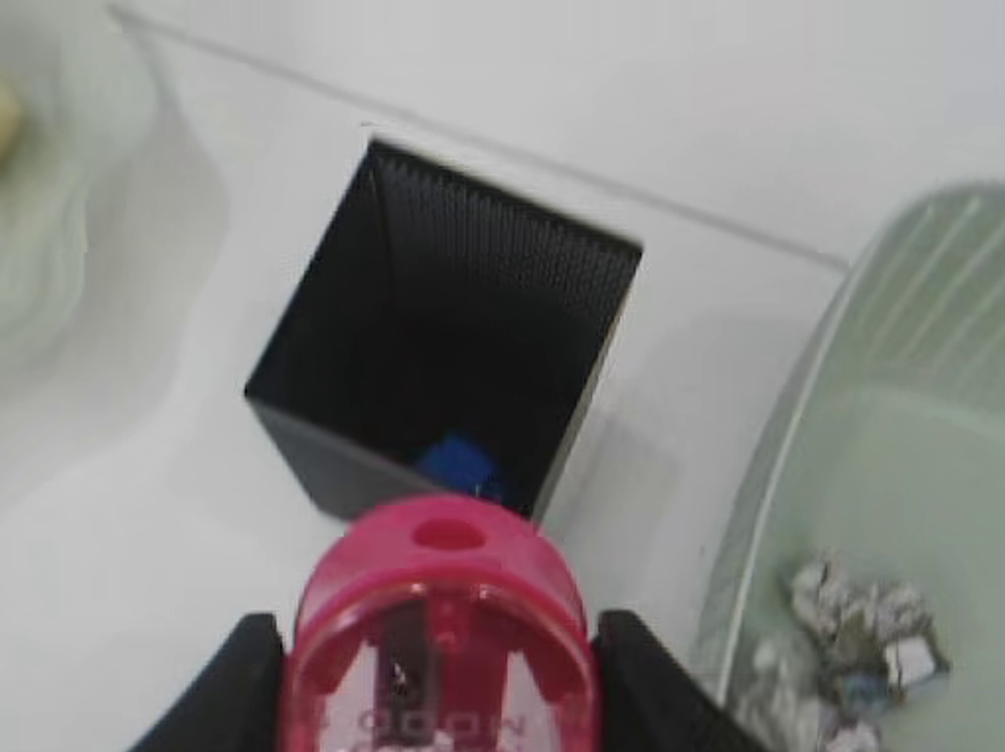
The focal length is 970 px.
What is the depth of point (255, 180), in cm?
36.0
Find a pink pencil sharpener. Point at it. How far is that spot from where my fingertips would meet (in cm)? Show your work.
Where the fingertips would meet: at (432, 640), depth ≈ 12.1 cm
Pink pencil sharpener: at (441, 721), depth ≈ 9.9 cm
Forward = object depth − fingertip depth = 9.9 − 12.1 = -2.2 cm
Right of the fingertips ≈ 0.1 cm
Down from the fingertips ≈ 0.4 cm
Distance = √(forward² + right² + down²) = √((-2.2)² + 0.1² + 0.4²) = 2.2 cm
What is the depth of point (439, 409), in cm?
32.9
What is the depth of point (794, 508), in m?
0.314
